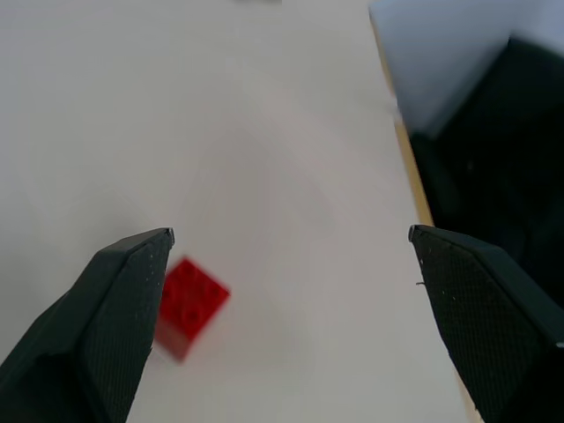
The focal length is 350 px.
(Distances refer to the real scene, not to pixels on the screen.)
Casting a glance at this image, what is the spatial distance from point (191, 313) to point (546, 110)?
91.2 centimetres

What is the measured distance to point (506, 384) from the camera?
0.063 metres

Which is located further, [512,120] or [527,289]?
[512,120]

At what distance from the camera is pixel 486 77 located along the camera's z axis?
808 millimetres

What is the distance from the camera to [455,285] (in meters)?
0.079

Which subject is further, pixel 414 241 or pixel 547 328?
pixel 414 241

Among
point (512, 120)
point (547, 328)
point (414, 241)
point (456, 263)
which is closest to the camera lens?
point (547, 328)

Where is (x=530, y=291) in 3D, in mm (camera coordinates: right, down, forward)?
(46, 15, 63)

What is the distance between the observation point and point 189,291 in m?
0.161

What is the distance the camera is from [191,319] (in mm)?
152

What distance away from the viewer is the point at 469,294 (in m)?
0.073

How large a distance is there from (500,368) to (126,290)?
7.4cm

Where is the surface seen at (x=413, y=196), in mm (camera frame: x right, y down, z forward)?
(131, -14, 337)

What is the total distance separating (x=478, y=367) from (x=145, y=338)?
7.2 centimetres

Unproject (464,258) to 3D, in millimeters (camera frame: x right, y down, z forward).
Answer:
(40, 10, 75)

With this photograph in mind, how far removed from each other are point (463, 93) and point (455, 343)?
38.33 inches

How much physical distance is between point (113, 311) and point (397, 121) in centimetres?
43.7

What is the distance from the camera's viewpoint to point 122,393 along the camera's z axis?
0.067m

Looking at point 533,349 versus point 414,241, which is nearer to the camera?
point 533,349

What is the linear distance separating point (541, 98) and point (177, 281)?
91.3 centimetres

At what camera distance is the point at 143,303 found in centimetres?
7.9

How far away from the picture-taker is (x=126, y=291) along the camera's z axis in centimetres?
7.0

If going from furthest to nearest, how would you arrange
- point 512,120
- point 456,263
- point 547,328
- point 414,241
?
1. point 512,120
2. point 414,241
3. point 456,263
4. point 547,328
